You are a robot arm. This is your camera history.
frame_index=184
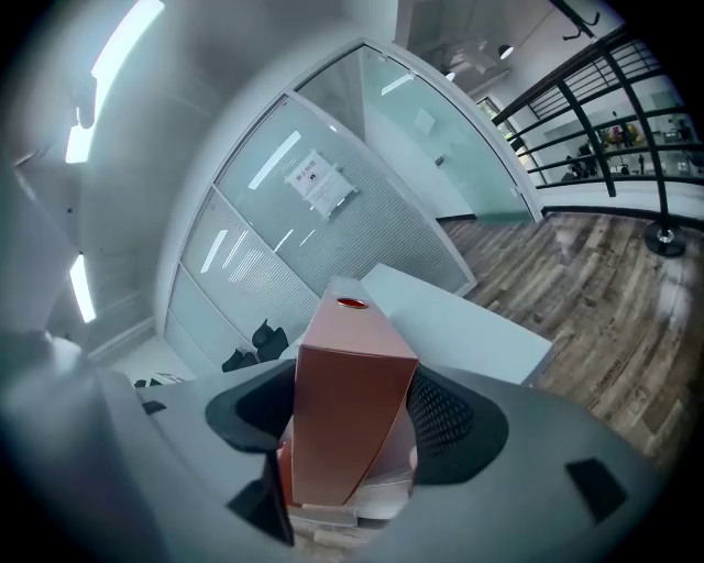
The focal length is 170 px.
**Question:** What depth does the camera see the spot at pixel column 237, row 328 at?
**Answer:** about 1.71 m

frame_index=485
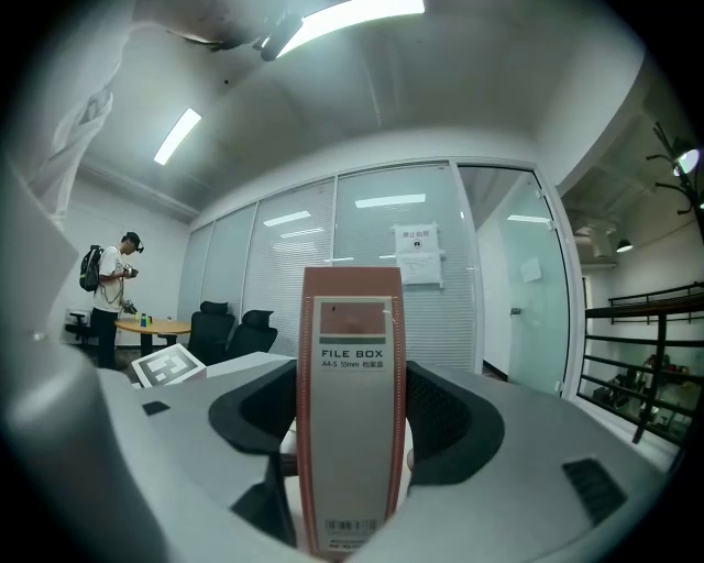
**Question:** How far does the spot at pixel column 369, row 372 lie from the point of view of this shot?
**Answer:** about 0.09 m

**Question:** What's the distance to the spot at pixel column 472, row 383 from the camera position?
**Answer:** about 0.06 m

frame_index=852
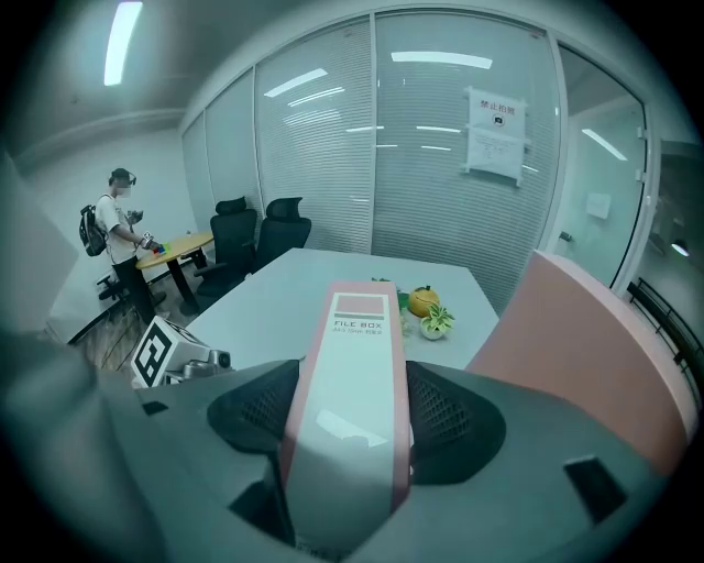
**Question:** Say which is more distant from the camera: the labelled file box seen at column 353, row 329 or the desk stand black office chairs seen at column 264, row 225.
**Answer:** the desk stand black office chairs

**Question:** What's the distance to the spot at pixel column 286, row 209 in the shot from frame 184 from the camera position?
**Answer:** about 1.26 m

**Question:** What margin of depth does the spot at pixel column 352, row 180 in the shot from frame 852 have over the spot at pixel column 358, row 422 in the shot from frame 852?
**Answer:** about 0.94 m

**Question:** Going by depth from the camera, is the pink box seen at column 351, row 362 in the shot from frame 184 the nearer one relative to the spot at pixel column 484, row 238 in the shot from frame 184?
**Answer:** yes

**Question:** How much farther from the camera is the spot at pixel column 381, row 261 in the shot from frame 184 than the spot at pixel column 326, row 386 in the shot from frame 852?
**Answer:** 1.24 m

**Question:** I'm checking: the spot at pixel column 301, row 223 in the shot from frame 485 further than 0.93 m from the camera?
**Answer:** yes

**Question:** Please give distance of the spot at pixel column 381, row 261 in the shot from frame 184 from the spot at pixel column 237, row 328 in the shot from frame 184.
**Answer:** about 1.79 m

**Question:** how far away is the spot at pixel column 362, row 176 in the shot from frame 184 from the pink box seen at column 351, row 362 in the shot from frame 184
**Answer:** about 1.35 m

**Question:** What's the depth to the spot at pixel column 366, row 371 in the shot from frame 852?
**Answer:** about 0.09 m

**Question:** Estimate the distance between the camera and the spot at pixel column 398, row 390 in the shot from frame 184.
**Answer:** about 0.08 m

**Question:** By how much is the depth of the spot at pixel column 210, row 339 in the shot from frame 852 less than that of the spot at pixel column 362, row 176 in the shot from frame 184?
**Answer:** 0.74 m

